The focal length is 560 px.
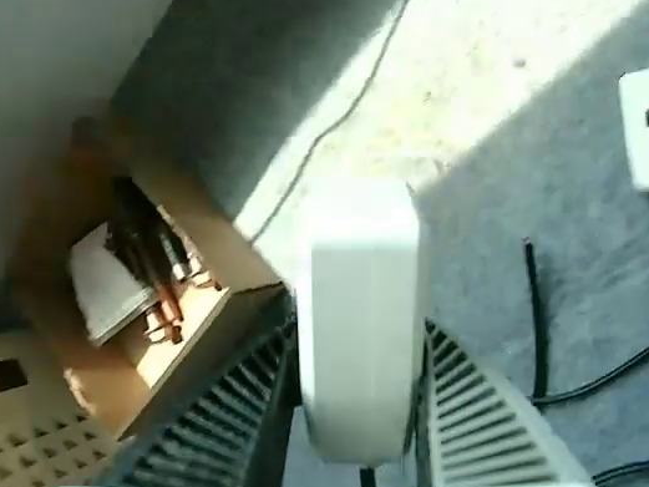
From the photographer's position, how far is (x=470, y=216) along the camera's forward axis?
282mm

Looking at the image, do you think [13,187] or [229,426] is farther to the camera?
[13,187]

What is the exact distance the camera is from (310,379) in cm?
10.7

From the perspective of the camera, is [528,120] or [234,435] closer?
[234,435]

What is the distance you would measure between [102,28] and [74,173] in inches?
4.14

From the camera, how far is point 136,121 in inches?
15.78

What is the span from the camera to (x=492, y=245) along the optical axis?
27.7cm

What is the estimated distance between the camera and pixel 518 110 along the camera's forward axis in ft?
0.87

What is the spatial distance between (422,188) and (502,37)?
8.1 cm

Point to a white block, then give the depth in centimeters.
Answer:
(358, 238), 9.5 centimeters

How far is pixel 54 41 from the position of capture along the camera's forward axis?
0.35 metres

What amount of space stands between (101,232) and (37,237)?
57 millimetres

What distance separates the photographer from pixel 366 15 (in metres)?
0.30

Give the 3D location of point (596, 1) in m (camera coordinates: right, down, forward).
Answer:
(0.119, -0.106, 0.245)

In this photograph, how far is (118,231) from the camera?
41.1 centimetres

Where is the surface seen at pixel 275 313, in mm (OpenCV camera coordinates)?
(-30, 44, 354)

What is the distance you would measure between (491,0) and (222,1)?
168 millimetres

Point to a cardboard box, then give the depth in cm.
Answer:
(141,319), 41.5 cm
